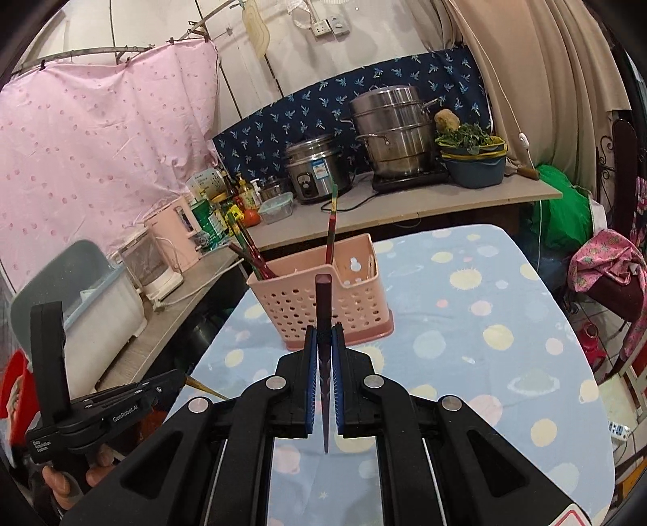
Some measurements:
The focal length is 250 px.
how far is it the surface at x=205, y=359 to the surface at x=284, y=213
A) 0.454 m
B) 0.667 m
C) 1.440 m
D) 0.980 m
B

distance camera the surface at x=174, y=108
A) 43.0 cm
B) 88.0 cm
B

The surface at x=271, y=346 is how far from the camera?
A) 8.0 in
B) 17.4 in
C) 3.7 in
B

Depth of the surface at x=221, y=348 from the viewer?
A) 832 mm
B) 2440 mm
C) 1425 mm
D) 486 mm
D

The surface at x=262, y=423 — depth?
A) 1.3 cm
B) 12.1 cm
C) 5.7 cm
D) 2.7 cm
C

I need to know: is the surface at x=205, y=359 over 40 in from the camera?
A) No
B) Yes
A

